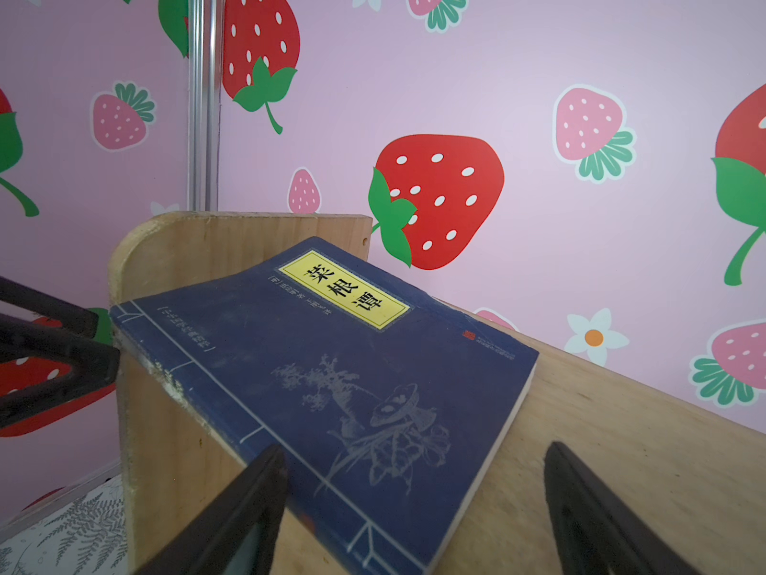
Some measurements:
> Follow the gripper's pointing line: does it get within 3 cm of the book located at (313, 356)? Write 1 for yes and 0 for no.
0
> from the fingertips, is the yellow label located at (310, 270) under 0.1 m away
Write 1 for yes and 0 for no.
0
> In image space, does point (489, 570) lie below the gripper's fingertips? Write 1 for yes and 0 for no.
1.
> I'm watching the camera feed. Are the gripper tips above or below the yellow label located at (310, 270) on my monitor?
Below.
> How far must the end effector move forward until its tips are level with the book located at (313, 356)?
Approx. 5.9 cm.
